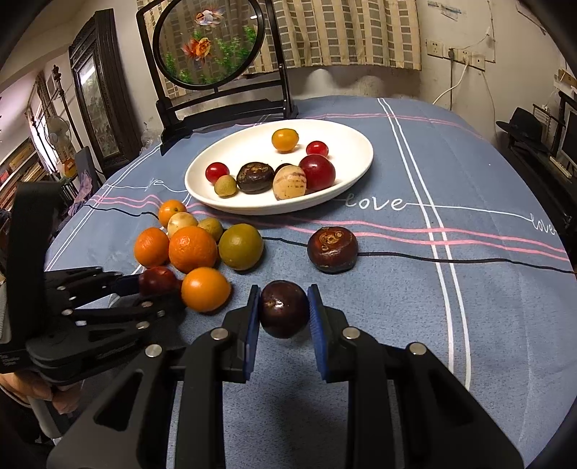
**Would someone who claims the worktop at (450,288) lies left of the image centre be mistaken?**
yes

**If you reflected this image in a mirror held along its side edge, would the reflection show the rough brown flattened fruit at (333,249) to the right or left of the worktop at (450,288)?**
right

